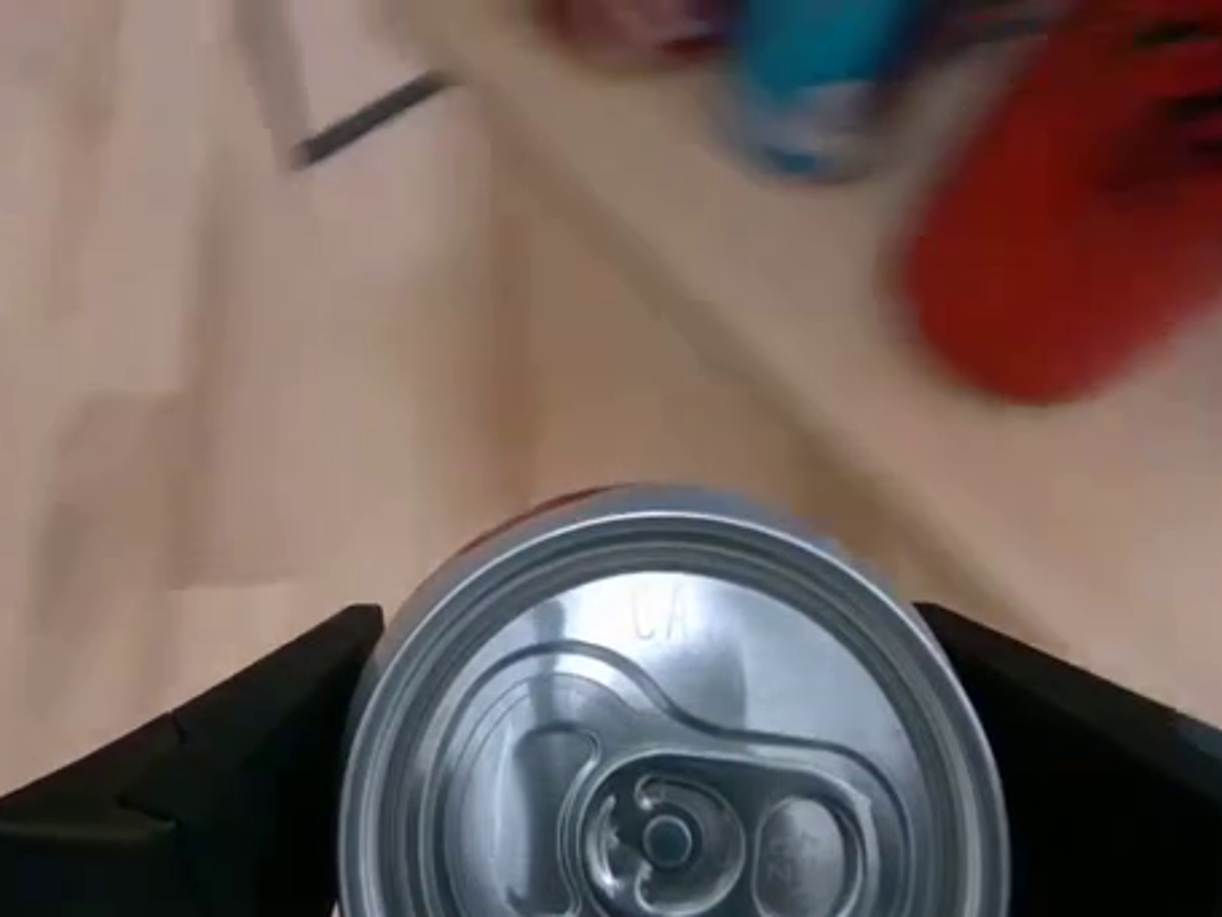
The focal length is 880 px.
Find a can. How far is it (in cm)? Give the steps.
Pixel: (668, 773)
Edges: (352, 726), (976, 726)
Span in the image = 976 - 352 = 624 px
Actual span: about 5.6 cm
Depth = focal length * actual span / span in the image = 880 * 5.6 / 624 = 7.9 cm
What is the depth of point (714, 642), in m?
0.081
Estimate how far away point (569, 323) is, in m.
0.377
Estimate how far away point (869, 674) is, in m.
0.081
